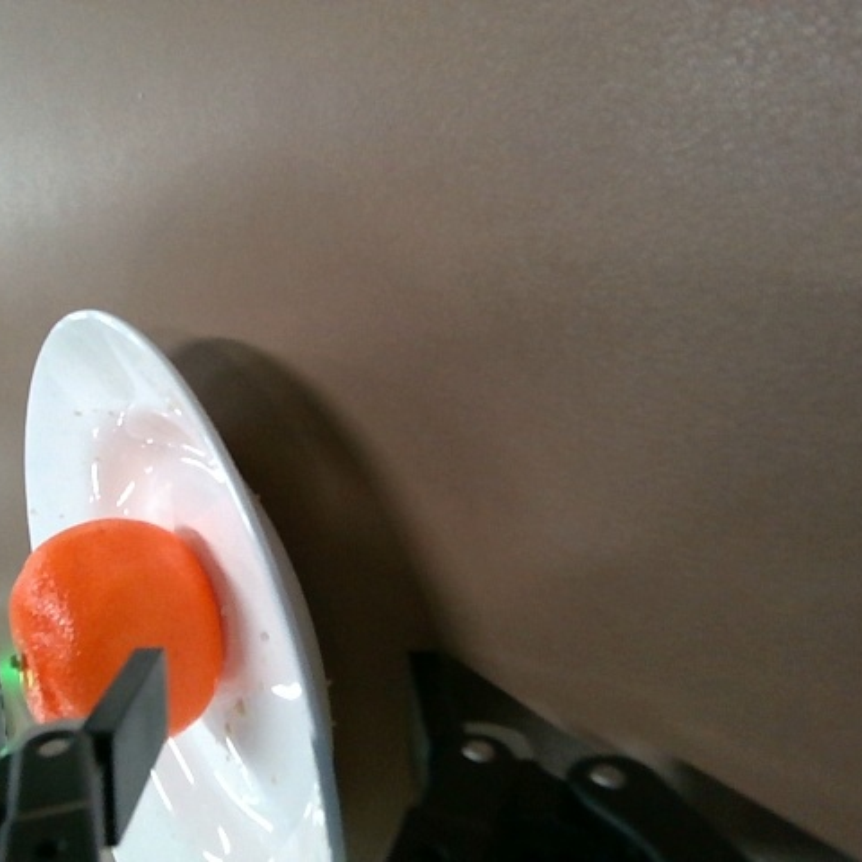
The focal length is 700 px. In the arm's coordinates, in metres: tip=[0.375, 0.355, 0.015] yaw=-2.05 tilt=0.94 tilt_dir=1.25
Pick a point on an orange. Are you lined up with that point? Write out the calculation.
Orange: at (110, 588)
Where the gripper would land, going straight down: (358, 656)
Offset right in the picture ~ -0.066 m
Offset up in the picture ~ 0.005 m
Picture right, in the arm's axes = (cos(yaw), sin(yaw)) = (cos(-2.05), sin(-2.05)) = (-0.461, -0.887)
Picture up, in the arm's axes = (-sin(yaw), cos(yaw)) = (0.887, -0.461)
Move = offset right * picture right + offset up * picture up = -0.066 * (-0.461, -0.887) + 0.005 * (0.887, -0.461) = (0.035, 0.056) m
New position = tip + move = (0.375, 0.355) + (0.035, 0.056) = (0.410, 0.411) m
Distance to move = sqrt(0.035**2 + 0.056**2) = 0.066 m
Lined up (within 0.02 m)? 0.066 >= 0.02, so no
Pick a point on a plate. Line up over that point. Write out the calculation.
Plate: at (123, 444)
Where the gripper would land, going straight down: (358, 656)
Offset right in the picture ~ -0.116 m
Offset up in the picture ~ 0.034 m
Picture right, in the arm's axes = (cos(yaw), sin(yaw)) = (cos(-2.05), sin(-2.05)) = (-0.461, -0.887)
Picture up, in the arm's axes = (-sin(yaw), cos(yaw)) = (0.887, -0.461)
Move = offset right * picture right + offset up * picture up = -0.116 * (-0.461, -0.887) + 0.034 * (0.887, -0.461) = (0.084, 0.087) m
New position = tip + move = (0.375, 0.355) + (0.084, 0.087) = (0.459, 0.442) m
Distance to move = sqrt(0.084**2 + 0.087**2) = 0.121 m
Lined up before moving (within 0.02 m)? 0.121 >= 0.02, so no
